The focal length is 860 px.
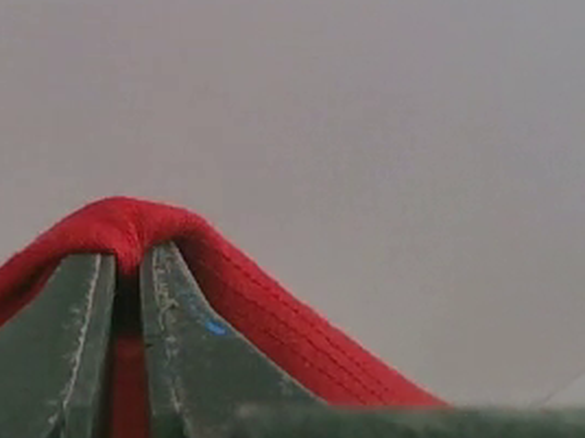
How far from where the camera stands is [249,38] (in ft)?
2.173

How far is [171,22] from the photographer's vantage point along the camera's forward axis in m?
0.636

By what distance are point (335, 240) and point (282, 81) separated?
7.78 inches

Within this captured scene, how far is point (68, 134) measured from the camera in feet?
2.243

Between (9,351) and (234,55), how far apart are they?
596mm

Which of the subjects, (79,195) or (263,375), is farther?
(79,195)

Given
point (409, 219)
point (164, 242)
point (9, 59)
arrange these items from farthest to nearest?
point (409, 219)
point (9, 59)
point (164, 242)

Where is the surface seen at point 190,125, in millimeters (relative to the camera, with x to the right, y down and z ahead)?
(-84, -78, 705)

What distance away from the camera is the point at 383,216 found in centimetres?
82.9

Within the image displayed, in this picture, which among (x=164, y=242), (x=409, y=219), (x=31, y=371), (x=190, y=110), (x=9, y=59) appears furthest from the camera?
(x=409, y=219)

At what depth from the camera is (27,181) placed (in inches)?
27.82

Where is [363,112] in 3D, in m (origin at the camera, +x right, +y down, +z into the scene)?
(0.058, -0.090, 0.737)

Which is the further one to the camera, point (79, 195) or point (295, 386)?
point (79, 195)

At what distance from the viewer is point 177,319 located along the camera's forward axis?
104 mm

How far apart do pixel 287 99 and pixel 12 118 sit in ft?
0.738

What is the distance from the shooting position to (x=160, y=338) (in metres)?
0.096

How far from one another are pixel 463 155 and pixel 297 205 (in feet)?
0.501

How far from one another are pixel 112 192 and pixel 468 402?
547 millimetres

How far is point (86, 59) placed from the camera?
63.9cm

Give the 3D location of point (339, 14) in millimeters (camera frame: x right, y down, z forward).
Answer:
(35, -158, 666)

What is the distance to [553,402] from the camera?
110.2 cm

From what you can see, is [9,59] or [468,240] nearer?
[9,59]
